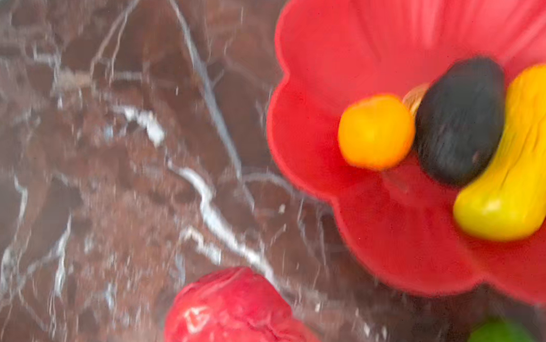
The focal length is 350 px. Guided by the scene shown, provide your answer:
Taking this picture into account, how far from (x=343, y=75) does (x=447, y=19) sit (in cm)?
9.5

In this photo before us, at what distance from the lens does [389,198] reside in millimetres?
247

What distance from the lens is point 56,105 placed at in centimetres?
30.2

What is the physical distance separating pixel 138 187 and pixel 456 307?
0.240 metres

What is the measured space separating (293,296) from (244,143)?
0.115m

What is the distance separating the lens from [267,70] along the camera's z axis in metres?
0.299

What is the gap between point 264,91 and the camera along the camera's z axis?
0.292 m

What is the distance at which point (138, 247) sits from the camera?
0.834 ft

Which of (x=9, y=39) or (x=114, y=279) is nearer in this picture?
(x=114, y=279)

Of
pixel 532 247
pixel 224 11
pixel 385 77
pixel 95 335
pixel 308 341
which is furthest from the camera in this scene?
pixel 224 11

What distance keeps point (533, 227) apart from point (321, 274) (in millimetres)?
128

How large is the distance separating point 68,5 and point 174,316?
356mm

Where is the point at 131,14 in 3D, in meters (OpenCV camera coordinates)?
(-0.134, -0.137, 0.332)

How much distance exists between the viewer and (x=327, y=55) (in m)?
0.271

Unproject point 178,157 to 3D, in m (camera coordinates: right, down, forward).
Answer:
(-0.076, -0.010, 0.277)

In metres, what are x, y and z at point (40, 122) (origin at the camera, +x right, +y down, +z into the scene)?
(-0.202, -0.039, 0.298)

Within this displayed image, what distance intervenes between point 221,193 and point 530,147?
20.0cm

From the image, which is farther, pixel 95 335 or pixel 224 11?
pixel 224 11

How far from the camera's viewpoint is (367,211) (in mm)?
224

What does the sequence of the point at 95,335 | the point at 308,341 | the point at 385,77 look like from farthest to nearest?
the point at 385,77
the point at 95,335
the point at 308,341

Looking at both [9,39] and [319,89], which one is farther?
[9,39]

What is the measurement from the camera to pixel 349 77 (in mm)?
282

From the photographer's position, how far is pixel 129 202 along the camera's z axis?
0.267 meters
